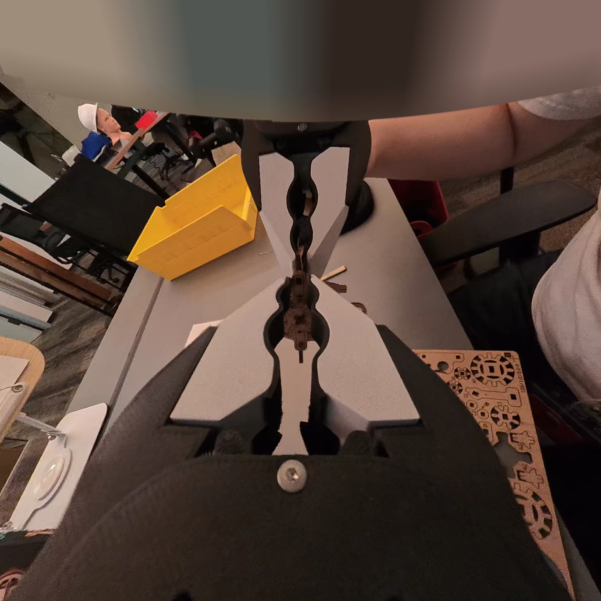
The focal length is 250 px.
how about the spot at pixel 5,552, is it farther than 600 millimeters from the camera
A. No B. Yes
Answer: A. No
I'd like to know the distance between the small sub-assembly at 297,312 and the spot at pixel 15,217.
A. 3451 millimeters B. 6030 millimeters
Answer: A. 3451 millimeters
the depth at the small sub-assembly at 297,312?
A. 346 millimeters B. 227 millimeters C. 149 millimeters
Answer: C. 149 millimeters
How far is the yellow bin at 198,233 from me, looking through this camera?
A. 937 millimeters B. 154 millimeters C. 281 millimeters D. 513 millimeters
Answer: D. 513 millimeters
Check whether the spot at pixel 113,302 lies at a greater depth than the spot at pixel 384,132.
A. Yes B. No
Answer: A. Yes
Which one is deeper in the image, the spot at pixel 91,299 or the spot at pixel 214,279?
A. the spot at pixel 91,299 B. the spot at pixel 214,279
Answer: A. the spot at pixel 91,299
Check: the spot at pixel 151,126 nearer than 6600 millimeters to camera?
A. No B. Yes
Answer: B. Yes
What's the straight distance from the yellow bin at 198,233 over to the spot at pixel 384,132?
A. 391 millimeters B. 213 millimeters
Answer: A. 391 millimeters
